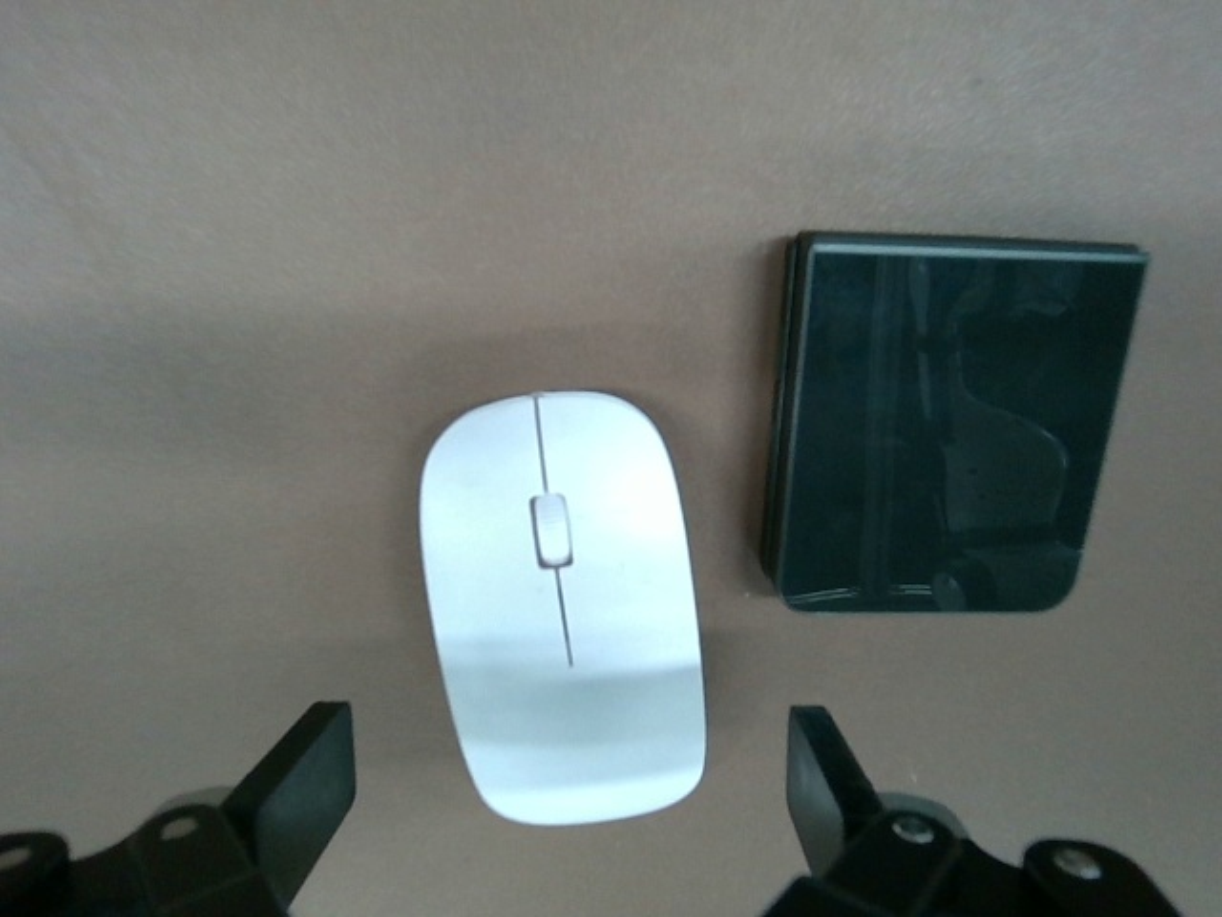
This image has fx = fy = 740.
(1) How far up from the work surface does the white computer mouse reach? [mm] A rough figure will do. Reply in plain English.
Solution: As it sits, the white computer mouse is 24 millimeters tall.
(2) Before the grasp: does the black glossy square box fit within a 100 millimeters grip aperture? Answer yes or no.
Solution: Yes.
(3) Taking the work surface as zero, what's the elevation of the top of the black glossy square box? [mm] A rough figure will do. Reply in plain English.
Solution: The top of the black glossy square box is 15 millimeters above the work surface.
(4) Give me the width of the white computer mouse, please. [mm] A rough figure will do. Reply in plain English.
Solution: The white computer mouse is roughly 56 millimeters across.
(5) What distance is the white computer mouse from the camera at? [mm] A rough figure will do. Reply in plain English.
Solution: The estimated depth of the white computer mouse from the camera is 154 millimeters.
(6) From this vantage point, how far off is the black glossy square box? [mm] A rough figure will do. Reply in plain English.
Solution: The black glossy square box has a depth from the camera of 158 millimeters.
